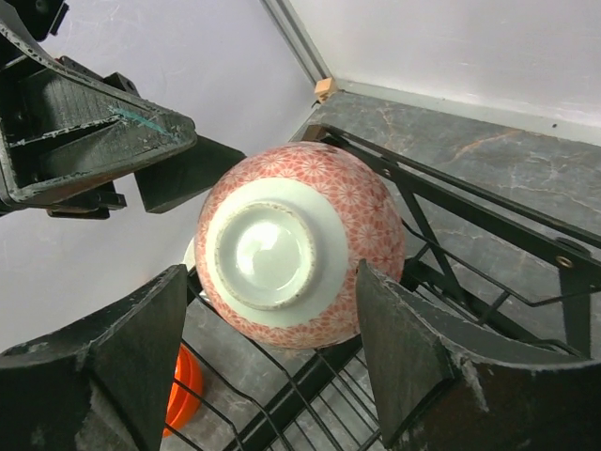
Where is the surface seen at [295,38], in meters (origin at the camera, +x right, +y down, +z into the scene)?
(-0.010, -0.316, 0.685)

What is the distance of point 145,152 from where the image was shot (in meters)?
0.174

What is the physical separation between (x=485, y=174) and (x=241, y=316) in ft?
1.239

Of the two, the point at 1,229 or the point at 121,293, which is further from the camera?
the point at 121,293

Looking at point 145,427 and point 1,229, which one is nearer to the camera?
point 145,427

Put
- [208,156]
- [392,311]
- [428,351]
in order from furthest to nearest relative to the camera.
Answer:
[208,156] > [392,311] > [428,351]

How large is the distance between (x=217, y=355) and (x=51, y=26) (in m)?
0.407

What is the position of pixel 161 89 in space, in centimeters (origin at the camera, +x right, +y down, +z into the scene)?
(-21.2, -20.7, 60.6)

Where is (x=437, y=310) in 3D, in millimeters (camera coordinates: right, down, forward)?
(33, 21, 101)

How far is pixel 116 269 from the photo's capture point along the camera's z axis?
2.209ft

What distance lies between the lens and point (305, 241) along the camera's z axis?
171 millimetres

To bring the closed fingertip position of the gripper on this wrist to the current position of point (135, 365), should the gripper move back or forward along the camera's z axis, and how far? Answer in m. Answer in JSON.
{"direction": "back", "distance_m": 0.059}

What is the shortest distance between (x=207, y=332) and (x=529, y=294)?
0.387 meters

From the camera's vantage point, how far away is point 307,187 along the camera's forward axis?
183 millimetres

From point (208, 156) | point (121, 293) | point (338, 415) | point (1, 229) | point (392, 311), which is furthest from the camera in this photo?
point (121, 293)

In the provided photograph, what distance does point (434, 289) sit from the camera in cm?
40.6

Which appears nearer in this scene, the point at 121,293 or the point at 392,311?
the point at 392,311

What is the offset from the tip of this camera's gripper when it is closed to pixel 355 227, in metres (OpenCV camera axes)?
(0.035, -0.016, 0.034)

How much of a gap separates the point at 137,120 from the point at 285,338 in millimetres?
121

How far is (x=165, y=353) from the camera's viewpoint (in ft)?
0.375

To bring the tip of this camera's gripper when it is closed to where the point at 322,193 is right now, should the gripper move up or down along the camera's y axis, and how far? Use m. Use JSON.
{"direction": "up", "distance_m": 0.032}

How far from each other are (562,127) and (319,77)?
1.338 ft

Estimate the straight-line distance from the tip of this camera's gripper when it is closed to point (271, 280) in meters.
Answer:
0.029

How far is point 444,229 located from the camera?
45.8 cm

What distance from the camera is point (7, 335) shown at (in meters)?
0.607

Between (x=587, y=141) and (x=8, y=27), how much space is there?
1.666ft

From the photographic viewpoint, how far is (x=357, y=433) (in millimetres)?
386
